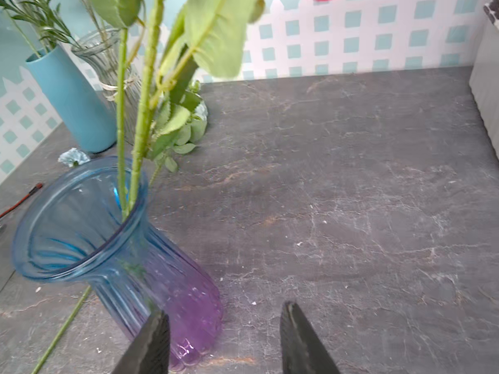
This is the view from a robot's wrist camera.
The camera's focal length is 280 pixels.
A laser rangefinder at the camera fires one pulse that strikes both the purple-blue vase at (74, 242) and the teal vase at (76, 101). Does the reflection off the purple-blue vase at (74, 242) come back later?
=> no
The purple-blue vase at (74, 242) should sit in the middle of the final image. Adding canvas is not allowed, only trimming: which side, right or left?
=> right
